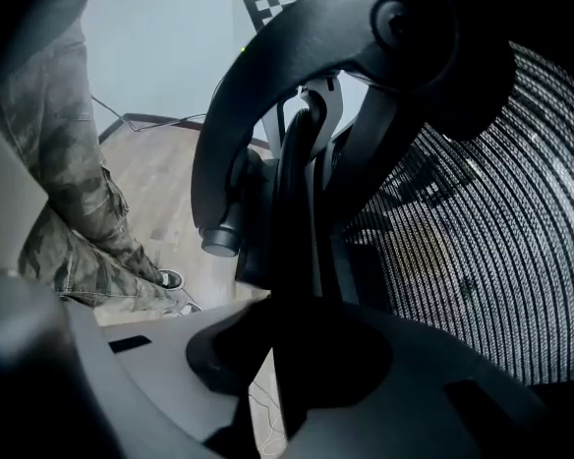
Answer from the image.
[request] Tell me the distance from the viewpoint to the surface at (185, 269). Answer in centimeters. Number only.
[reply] 77.7
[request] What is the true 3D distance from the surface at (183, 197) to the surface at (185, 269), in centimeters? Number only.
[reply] 54.8
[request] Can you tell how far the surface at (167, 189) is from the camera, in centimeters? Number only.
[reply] 94.0
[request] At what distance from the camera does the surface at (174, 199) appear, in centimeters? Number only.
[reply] 93.5
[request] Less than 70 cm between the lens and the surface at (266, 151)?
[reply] No
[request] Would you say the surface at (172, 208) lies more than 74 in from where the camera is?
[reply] No
